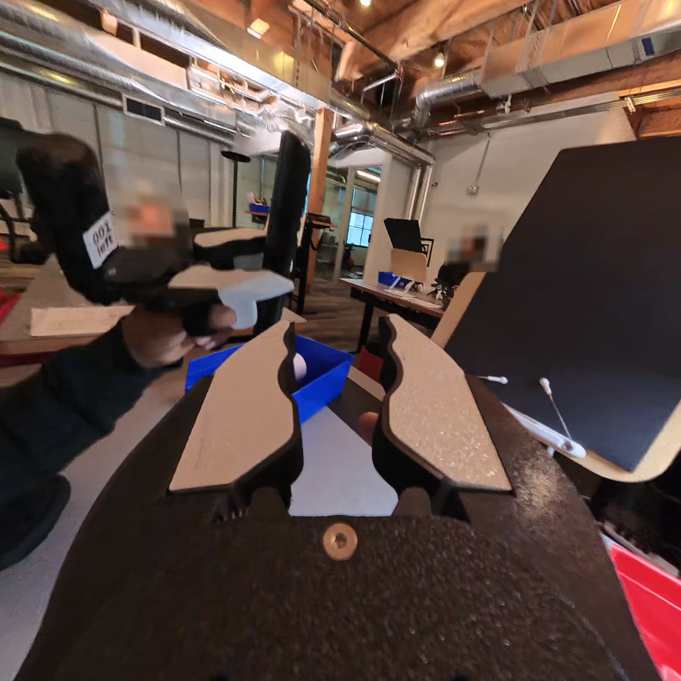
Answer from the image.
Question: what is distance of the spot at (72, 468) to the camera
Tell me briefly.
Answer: About 40.3 cm.

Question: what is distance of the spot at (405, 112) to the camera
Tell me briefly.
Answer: About 414.0 cm.

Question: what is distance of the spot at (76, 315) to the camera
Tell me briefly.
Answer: About 75.6 cm.

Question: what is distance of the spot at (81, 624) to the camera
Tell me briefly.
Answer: About 4.4 cm.

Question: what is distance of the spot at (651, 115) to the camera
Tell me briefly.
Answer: About 416.1 cm.

